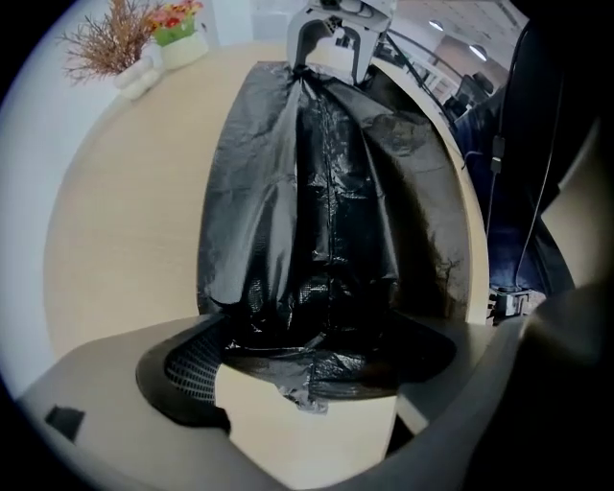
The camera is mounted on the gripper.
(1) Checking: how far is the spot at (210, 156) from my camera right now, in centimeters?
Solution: Its depth is about 10.4 centimeters.
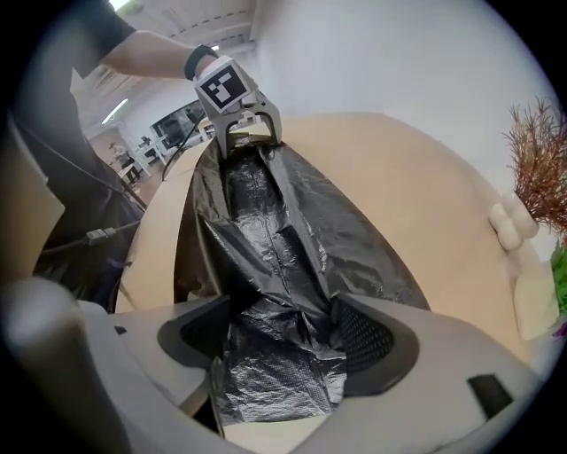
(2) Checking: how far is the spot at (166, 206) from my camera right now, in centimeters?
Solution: Its depth is about 22.3 centimeters.
